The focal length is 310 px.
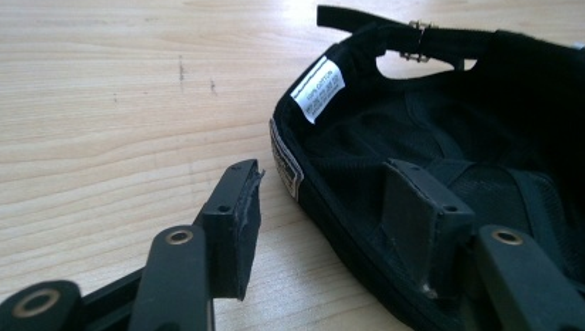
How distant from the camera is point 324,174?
0.13 m

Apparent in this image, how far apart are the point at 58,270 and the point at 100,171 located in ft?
0.17

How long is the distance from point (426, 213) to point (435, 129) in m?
0.15

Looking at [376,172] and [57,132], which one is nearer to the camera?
[376,172]

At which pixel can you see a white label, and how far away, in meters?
(320, 88), 0.145 meters

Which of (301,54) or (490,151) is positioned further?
(301,54)

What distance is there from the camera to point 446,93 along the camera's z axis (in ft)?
0.71

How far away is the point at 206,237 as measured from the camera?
0.228ft

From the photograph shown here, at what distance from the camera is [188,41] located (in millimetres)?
240

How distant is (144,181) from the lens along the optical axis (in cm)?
16.3

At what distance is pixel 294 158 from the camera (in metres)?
0.11

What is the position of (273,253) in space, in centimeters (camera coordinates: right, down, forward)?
(-0.9, 4.3, 15.0)

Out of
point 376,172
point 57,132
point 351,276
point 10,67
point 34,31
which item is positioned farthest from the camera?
point 34,31

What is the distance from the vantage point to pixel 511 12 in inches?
14.28

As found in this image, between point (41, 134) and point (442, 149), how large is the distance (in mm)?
237

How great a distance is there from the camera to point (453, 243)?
72mm

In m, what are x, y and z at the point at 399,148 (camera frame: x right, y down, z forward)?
(0.067, -0.011, 0.194)

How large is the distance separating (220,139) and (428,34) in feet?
0.47
